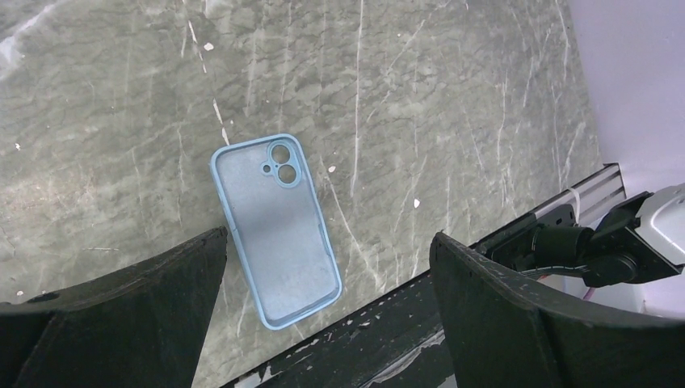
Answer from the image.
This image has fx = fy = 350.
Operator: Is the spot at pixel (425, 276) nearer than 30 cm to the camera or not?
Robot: No
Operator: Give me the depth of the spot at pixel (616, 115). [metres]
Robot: Approximately 0.582 m
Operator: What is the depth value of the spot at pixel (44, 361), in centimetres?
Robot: Approximately 5.9 cm
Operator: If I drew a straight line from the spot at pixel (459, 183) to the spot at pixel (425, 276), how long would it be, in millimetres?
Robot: Approximately 116 mm
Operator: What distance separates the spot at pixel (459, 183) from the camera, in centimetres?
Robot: Approximately 40.7 cm
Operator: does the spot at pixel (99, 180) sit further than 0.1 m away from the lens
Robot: Yes
